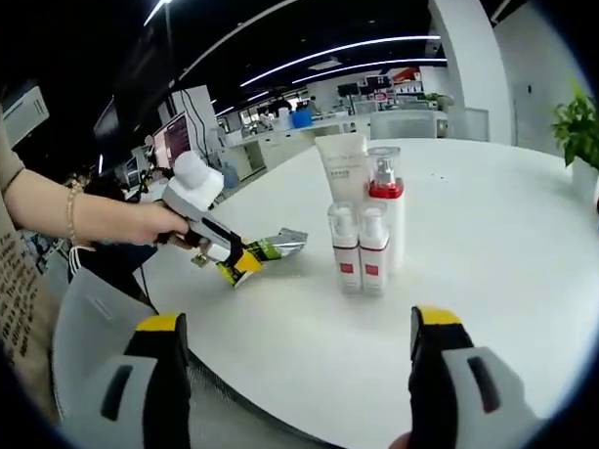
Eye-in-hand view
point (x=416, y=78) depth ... 367.5 cm
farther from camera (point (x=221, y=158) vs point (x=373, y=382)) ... Point (x=221, y=158)
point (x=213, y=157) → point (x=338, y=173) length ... 394.3 cm
